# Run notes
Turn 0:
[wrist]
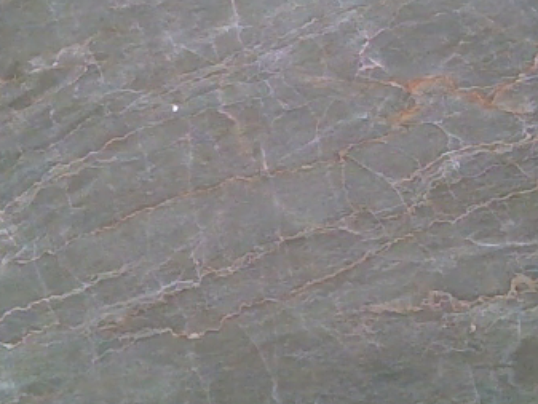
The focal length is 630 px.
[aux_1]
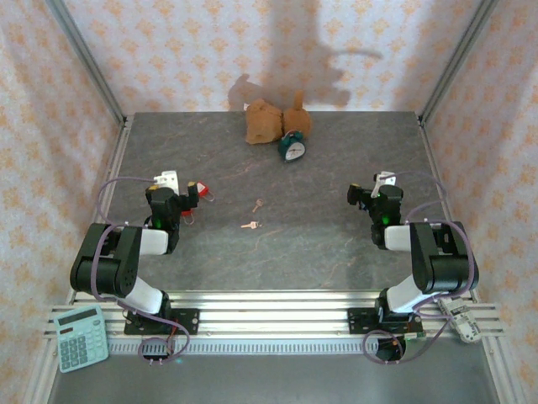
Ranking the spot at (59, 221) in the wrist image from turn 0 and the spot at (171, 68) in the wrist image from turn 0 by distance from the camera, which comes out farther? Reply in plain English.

The spot at (171, 68) in the wrist image from turn 0, I'd say.

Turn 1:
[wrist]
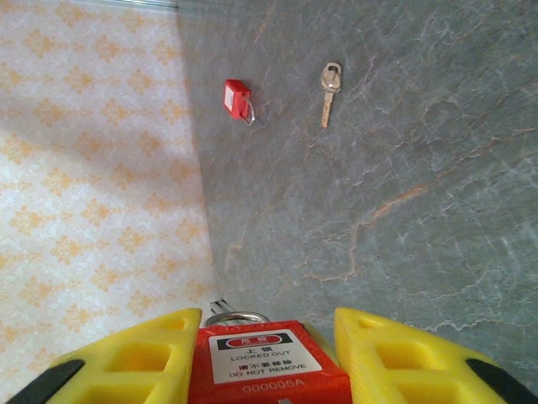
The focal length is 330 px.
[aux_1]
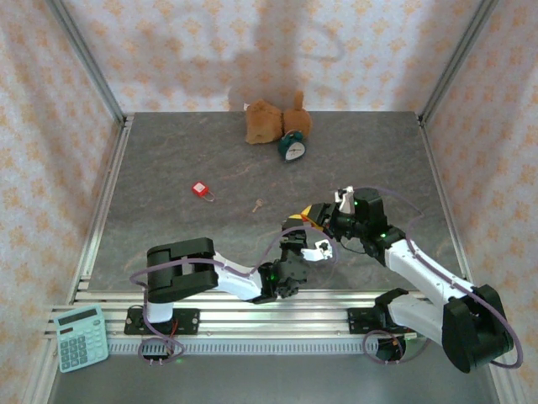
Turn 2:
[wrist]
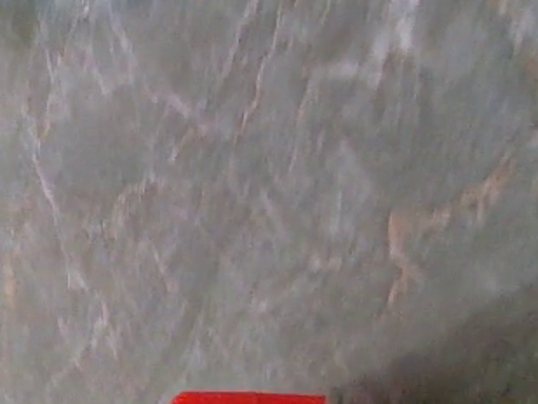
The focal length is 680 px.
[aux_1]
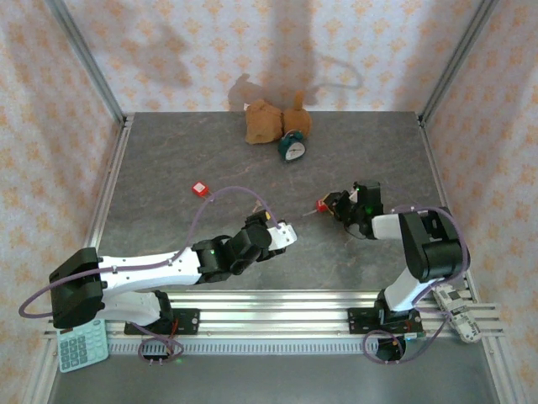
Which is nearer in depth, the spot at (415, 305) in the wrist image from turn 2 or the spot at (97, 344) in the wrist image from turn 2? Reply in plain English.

The spot at (415, 305) in the wrist image from turn 2.

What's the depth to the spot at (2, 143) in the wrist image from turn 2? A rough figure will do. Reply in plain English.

The spot at (2, 143) in the wrist image from turn 2 sits about 0.24 m away.

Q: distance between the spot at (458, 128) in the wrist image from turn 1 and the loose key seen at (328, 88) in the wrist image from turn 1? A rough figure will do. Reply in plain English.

Around 0.12 m.

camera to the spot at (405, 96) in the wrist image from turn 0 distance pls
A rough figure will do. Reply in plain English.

Roughly 0.21 m.

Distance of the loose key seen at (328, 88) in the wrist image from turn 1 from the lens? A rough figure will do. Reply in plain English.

Around 0.27 m.

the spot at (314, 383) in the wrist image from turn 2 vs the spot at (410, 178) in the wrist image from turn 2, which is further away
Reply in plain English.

My answer is the spot at (314, 383) in the wrist image from turn 2.

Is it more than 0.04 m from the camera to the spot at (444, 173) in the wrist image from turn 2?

yes

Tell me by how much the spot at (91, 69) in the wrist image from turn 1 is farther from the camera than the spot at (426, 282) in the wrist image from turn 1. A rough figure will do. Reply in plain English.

The spot at (91, 69) in the wrist image from turn 1 is 0.49 m farther back.

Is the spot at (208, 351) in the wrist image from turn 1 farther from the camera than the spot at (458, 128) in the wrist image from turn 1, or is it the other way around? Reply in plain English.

That's the spot at (458, 128) in the wrist image from turn 1.

